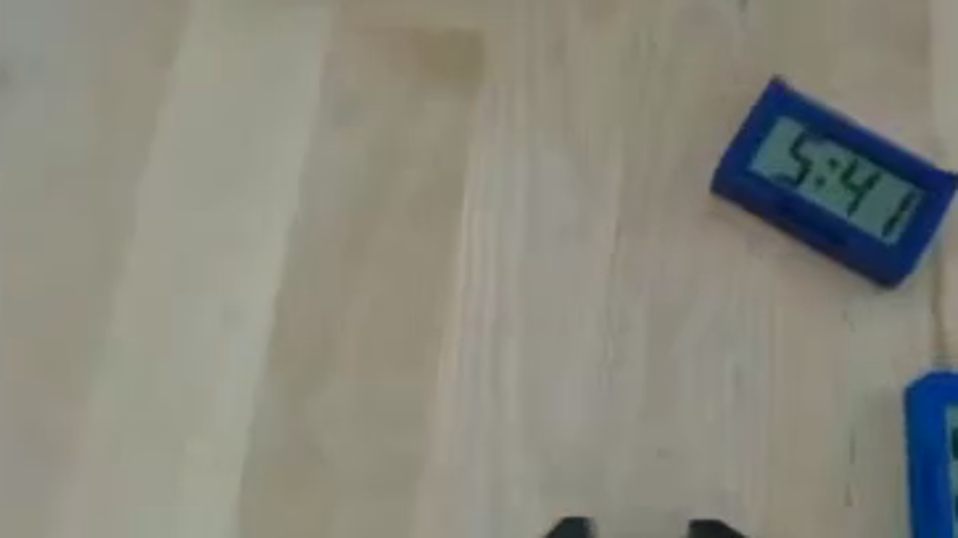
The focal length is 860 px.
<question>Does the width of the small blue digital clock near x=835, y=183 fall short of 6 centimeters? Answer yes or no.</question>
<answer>Yes</answer>
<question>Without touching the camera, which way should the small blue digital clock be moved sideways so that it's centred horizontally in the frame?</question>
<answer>left</answer>
